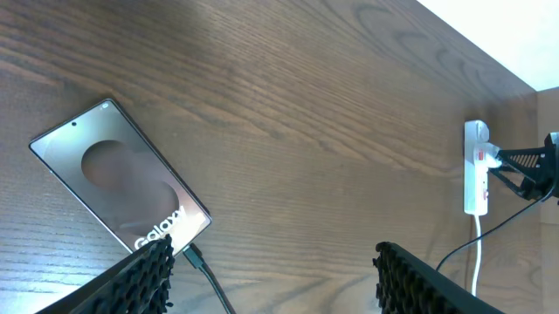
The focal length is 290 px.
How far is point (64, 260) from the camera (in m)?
0.251
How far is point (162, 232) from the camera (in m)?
0.287
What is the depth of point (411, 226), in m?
0.514
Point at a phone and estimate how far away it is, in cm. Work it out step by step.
Location: (96, 151)
Edges: (69, 120), (182, 248)
Size in pixels = sqrt((182 - 69)^2 + (248 - 120)^2) = 171 px
Real size ≈ 16.1 cm
Distance from the camera = focal length * real size / size in pixels = 290 * 16.1 / 171 = 27.3 cm
